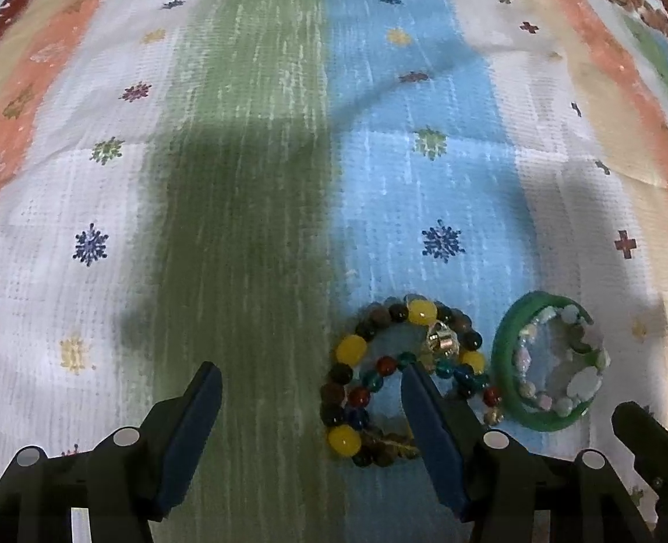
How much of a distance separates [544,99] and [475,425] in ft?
0.811

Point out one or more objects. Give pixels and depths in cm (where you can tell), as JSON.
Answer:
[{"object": "striped cloth", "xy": [246, 129], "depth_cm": 18.8}, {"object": "pale pastel bead bracelet", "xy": [566, 369]}]

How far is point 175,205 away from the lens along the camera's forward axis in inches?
6.67

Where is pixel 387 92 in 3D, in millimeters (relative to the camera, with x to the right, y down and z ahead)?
(35, -112, 204)

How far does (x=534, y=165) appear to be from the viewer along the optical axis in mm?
196

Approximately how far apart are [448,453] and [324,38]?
255 mm

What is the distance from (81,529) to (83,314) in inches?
4.44

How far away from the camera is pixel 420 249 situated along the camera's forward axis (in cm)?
17.6

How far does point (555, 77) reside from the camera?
0.738 ft

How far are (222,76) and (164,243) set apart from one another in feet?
0.391

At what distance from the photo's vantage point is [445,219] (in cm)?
18.2

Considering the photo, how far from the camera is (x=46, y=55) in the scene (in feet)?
0.667

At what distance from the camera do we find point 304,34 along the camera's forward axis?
0.713ft

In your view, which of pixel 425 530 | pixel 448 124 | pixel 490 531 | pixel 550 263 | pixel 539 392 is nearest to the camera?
pixel 490 531

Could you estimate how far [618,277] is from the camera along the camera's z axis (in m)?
0.178

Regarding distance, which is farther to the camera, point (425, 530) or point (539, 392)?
point (539, 392)

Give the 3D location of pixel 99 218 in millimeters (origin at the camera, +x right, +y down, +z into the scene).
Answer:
(-125, -29, 161)

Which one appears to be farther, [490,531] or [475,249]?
[475,249]
